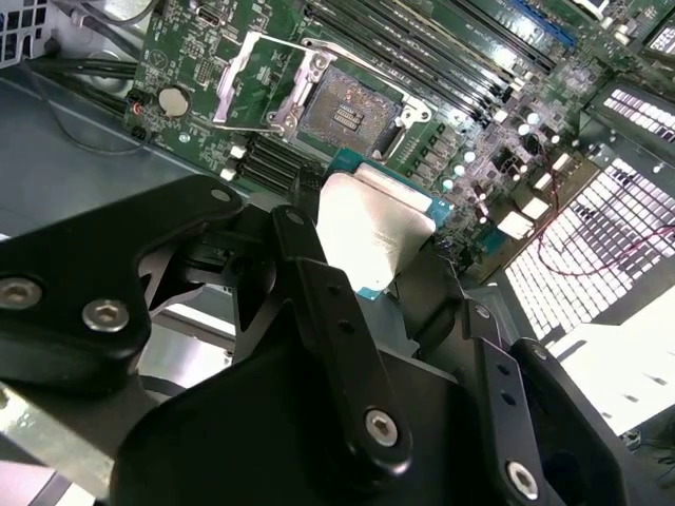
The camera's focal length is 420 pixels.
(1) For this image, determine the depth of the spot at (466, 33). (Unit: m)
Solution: 0.266
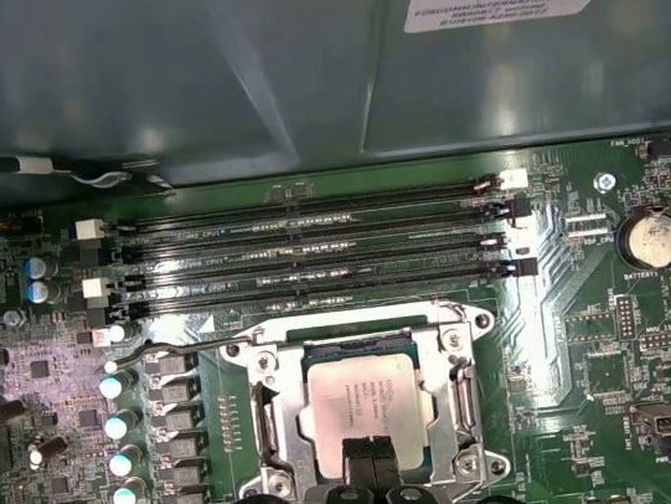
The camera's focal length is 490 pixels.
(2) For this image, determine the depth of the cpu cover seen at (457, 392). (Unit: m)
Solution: 0.178
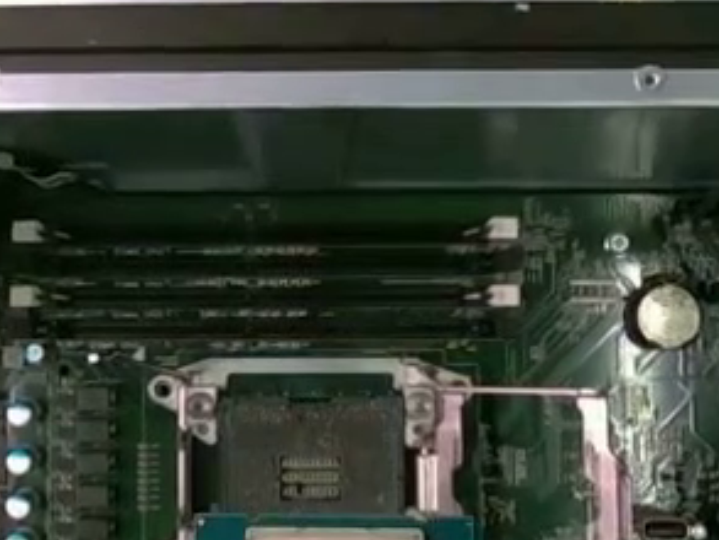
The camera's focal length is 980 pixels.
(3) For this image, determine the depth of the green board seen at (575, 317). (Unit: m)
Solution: 0.319
